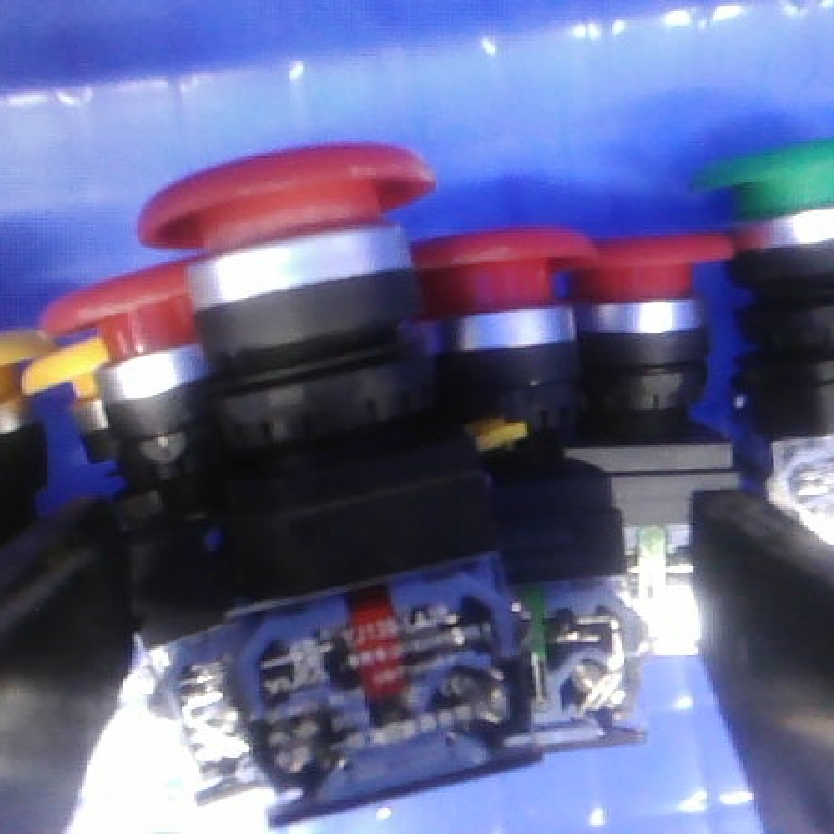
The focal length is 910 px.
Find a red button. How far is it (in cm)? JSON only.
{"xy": [246, 201], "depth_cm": 10.7}
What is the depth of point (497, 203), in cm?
18.9
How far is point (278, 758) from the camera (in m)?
0.107
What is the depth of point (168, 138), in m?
0.185
